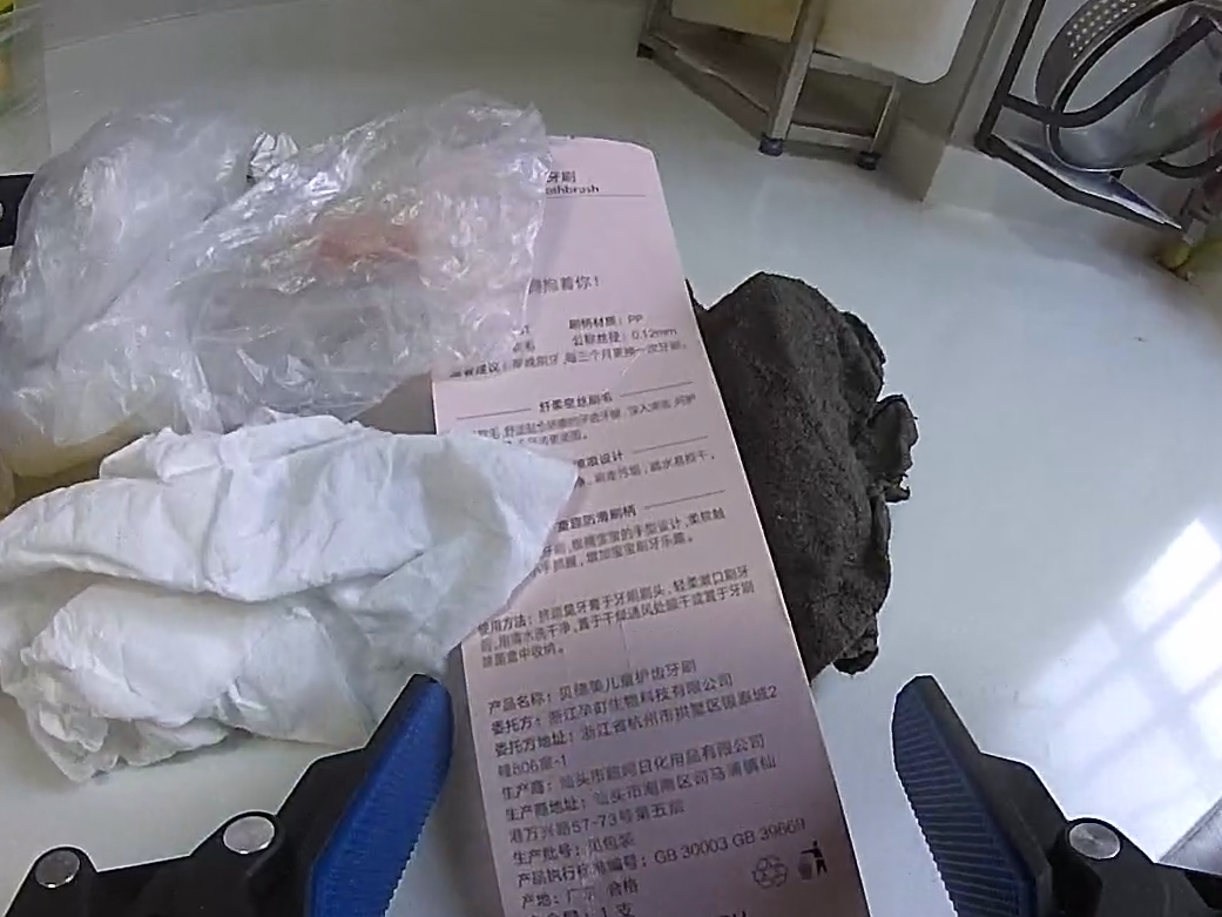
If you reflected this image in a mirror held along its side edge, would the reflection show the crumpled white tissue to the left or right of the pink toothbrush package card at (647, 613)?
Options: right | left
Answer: right
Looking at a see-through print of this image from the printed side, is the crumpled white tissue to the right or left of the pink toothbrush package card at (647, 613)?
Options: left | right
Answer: left
